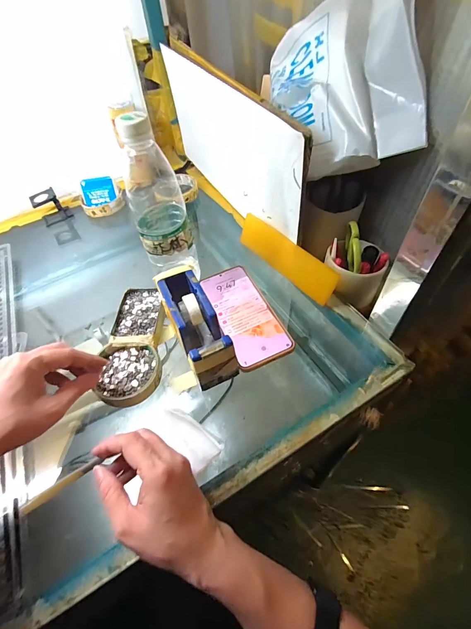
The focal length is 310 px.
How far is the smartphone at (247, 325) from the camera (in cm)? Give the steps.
Opposite edges: (226, 270), (271, 361)
Actual span across the line of sight ≈ 13.6 cm
Span in pixels = sqrt((271 - 226)^2 + (361 - 270)^2) = 102 px
Depth = focal length * actual span / span in pixels = 310 * 13.6 / 102 = 41.3 cm
